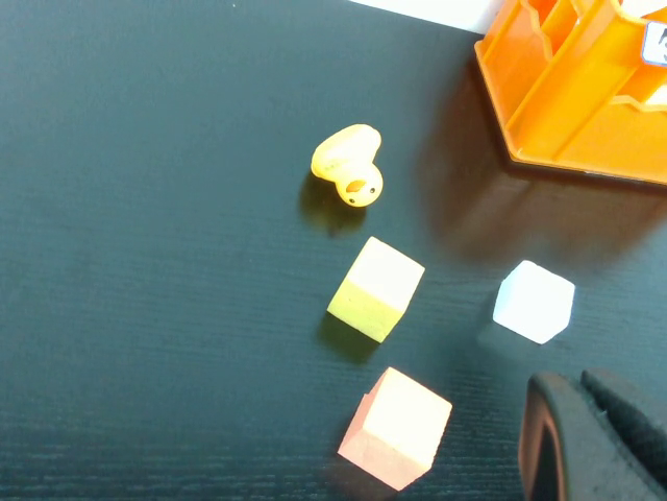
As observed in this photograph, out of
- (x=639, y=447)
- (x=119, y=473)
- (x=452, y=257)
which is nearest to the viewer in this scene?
(x=639, y=447)

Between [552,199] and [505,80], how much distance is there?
10.7 cm

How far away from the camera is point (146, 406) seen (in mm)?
302

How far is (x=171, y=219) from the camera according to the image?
368mm

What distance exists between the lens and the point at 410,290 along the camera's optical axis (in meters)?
0.342

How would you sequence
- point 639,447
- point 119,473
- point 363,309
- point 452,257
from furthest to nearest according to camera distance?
point 452,257, point 363,309, point 119,473, point 639,447

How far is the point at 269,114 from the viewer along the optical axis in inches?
17.49

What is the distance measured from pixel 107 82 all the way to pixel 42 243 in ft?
0.441

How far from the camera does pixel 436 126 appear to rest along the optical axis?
495 mm

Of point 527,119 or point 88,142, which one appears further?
point 527,119

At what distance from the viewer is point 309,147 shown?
43.8 centimetres

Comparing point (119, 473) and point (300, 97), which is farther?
point (300, 97)

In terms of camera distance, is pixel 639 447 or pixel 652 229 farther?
pixel 652 229

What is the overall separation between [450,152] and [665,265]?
0.602 ft

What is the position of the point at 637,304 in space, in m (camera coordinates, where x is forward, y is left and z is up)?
(0.448, -0.217, -0.031)

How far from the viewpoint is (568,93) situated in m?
0.438

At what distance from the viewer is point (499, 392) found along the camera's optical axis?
367mm

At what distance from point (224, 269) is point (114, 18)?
0.728 feet

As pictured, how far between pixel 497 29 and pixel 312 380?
1.203 ft

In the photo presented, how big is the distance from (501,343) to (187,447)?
19.9cm

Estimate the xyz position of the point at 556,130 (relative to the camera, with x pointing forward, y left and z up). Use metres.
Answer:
(0.466, -0.167, 0.095)

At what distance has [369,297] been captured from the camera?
337mm

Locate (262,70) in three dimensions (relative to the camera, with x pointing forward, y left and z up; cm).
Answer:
(46.9, 5.0, 14.1)
